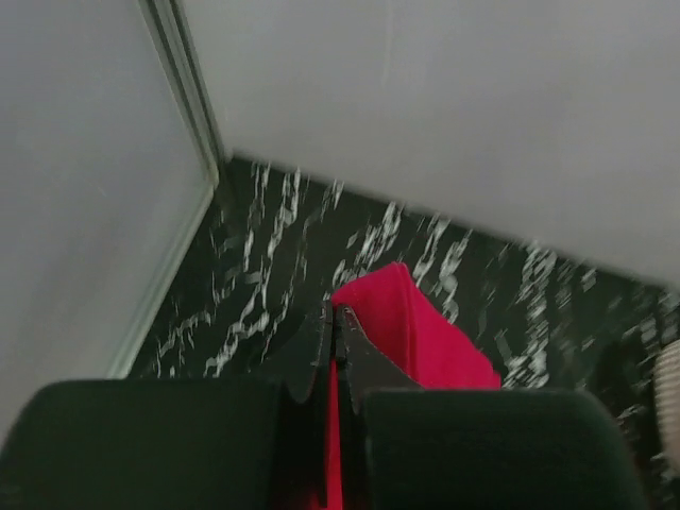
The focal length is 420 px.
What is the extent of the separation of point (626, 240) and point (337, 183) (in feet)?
1.39

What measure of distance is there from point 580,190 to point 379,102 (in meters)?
0.27

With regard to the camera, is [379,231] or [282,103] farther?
[379,231]

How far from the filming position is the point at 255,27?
0.42 meters

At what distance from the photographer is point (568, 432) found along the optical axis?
0.114 feet

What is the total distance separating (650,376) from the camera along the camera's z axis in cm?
59.0

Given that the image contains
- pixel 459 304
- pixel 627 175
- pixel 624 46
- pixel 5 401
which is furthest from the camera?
pixel 459 304

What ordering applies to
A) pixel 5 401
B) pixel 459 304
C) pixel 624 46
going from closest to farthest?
pixel 624 46, pixel 5 401, pixel 459 304

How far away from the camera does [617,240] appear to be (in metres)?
0.58

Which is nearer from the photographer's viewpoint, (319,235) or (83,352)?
(83,352)

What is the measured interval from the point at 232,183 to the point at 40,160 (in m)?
0.32

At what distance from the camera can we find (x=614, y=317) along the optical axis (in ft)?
2.03

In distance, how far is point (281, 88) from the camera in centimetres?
49.5

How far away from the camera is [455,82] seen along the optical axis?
1.356 feet

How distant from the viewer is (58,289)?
41.0 cm

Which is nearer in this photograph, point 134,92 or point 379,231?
point 134,92

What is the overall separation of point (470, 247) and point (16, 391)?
587 millimetres

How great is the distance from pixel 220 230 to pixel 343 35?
1.081 feet

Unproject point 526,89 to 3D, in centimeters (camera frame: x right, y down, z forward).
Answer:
(17.9, -16.4, 39.7)

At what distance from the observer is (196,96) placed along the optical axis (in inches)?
20.60

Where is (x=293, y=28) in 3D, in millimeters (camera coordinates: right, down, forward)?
(-48, -230, 410)

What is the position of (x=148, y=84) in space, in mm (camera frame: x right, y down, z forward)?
(-208, -188, 442)

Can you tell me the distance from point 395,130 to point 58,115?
1.133 feet
